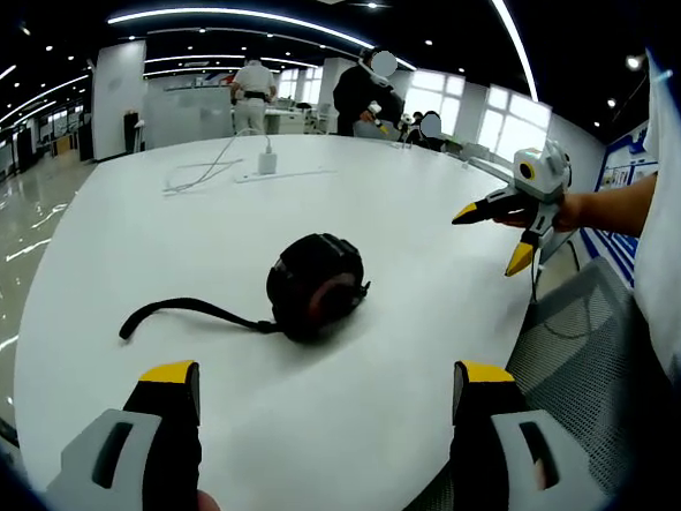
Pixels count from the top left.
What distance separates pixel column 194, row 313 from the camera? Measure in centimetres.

21.0 cm

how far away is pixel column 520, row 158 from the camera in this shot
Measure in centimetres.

24.8 cm

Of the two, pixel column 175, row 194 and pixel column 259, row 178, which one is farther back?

pixel column 259, row 178

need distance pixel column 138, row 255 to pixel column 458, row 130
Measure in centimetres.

608.8 cm

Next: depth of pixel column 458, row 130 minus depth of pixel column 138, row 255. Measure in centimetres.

442.0 cm

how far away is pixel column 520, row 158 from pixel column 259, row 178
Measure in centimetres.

52.9 cm

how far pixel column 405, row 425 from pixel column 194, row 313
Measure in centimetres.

22.2 cm

